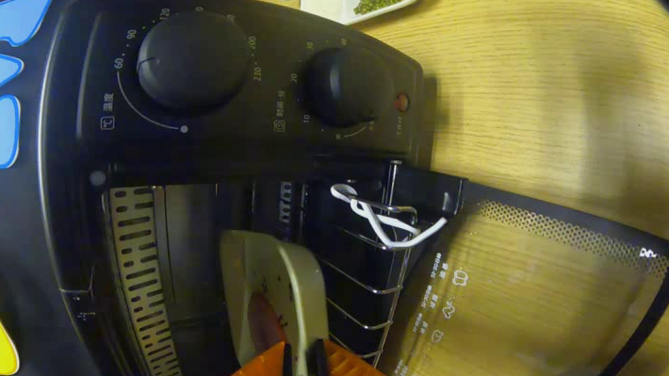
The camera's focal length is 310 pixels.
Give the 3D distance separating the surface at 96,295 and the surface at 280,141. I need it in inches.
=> 3.8 inches
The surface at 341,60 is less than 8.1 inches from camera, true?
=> yes
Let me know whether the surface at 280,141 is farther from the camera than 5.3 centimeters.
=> yes
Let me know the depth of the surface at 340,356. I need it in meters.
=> 0.113 meters
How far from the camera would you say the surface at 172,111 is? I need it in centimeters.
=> 8.4 centimeters
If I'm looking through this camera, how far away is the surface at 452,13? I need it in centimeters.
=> 15.2 centimeters
